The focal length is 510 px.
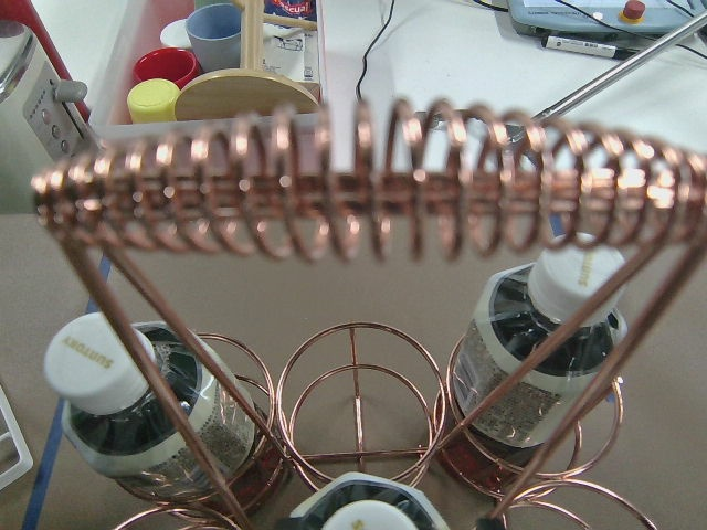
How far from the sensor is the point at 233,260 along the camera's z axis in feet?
1.47

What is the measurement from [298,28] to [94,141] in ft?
0.94

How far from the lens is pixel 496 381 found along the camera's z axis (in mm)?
215

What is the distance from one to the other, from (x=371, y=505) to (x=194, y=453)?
4.9cm

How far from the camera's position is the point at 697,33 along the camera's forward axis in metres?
0.80

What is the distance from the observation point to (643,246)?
71mm

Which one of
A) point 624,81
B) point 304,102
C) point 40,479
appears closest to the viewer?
point 40,479

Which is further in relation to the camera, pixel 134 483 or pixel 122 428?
pixel 134 483

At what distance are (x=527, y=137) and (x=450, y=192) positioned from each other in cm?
1.2

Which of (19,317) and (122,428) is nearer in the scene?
(122,428)

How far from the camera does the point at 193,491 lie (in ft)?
0.76

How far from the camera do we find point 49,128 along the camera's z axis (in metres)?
0.53

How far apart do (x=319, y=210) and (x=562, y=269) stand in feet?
0.45

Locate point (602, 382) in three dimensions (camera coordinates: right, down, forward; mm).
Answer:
(50, 23, 103)

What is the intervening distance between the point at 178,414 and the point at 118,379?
6.0 cm

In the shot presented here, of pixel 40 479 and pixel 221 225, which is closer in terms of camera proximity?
pixel 221 225

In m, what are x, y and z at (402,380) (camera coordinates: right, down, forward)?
(0.031, 0.072, 0.328)

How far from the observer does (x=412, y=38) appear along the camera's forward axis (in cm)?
80.3

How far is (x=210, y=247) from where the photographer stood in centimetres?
6.7

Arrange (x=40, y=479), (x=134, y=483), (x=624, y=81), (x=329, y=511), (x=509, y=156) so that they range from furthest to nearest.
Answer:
(x=624, y=81) > (x=40, y=479) > (x=134, y=483) > (x=329, y=511) > (x=509, y=156)

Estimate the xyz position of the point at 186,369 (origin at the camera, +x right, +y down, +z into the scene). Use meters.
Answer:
(-0.064, 0.039, 0.197)

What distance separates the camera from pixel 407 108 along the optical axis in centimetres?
6.6

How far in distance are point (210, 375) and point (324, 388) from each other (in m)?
0.19
